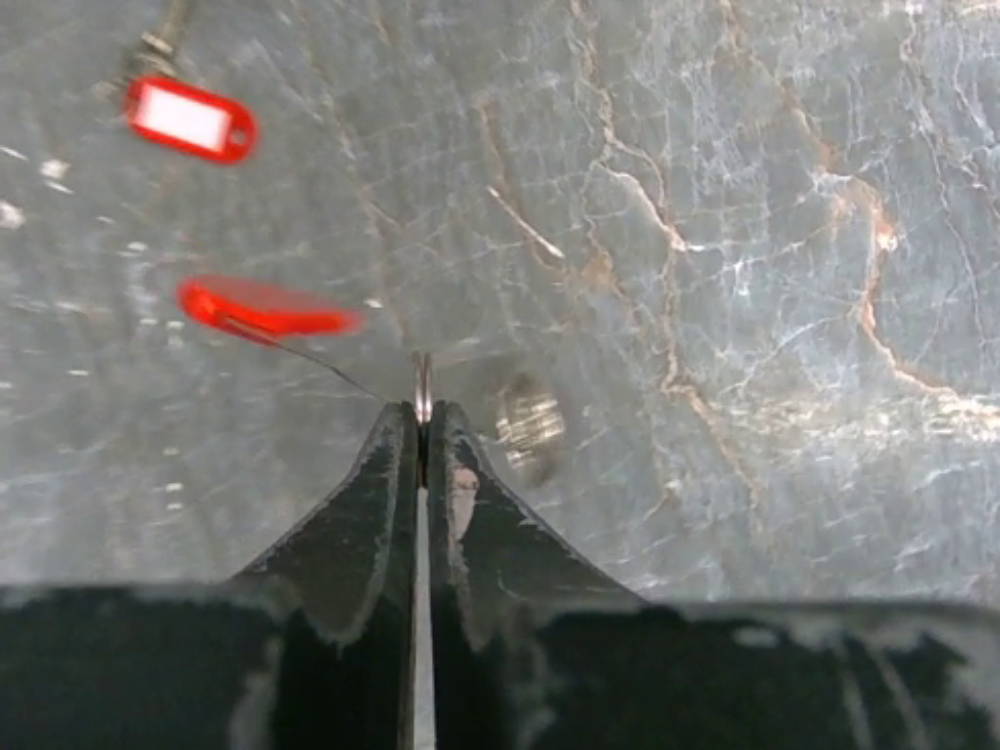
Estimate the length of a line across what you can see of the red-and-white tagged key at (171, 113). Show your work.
Physical size ≈ 4.9 cm
Edge pixels: (126, 97), (256, 143)
Size in the image = √((256 − 126)² + (143 − 97)²) = 138 px
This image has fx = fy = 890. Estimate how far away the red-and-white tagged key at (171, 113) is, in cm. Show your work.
Depth = focal length × physical size ÷ size in the image = 890 × 4.9 ÷ 138 = 31.6 cm
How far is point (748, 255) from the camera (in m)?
0.290
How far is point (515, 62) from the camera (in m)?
0.294
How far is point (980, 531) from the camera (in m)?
0.289
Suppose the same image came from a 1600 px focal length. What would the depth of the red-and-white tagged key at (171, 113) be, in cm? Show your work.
Depth = focal length × physical size ÷ size in the image = 1600 × 4.9 ÷ 138 = 56.8 cm
